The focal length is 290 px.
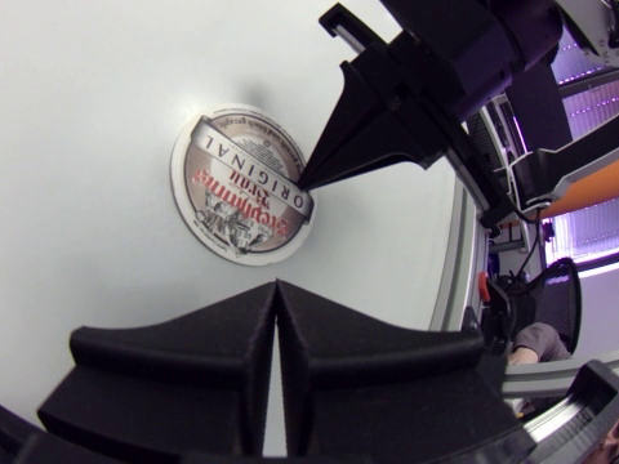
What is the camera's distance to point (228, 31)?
176mm

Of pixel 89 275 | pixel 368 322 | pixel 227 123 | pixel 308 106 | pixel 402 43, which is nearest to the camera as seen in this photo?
pixel 368 322

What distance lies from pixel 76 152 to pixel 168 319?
0.09 meters

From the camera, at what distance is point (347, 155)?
15.7cm

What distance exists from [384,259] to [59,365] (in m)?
0.25

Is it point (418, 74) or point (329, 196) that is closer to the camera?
point (418, 74)

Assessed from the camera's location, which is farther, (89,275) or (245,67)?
(245,67)

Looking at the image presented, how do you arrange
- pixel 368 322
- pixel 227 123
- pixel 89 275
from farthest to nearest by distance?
pixel 227 123, pixel 89 275, pixel 368 322

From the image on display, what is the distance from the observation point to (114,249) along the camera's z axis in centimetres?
11.2

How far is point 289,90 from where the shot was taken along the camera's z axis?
0.681 ft

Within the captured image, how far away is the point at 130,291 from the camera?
115 millimetres

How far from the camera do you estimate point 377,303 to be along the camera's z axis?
24.0 centimetres

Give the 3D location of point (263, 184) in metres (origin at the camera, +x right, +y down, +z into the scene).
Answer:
(-0.028, -0.029, 0.176)

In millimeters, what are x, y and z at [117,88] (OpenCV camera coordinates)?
(-101, -76, 118)

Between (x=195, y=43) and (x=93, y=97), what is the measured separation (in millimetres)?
82

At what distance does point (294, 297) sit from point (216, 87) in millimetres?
140

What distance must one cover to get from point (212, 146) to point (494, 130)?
142.0 centimetres

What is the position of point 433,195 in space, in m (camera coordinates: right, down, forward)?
(0.167, -0.046, 0.364)

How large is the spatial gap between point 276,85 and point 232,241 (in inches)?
4.88

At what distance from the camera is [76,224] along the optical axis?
3.94 inches

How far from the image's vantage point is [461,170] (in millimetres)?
143

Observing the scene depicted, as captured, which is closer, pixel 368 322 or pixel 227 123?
pixel 368 322

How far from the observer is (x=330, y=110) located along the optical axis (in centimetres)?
23.9
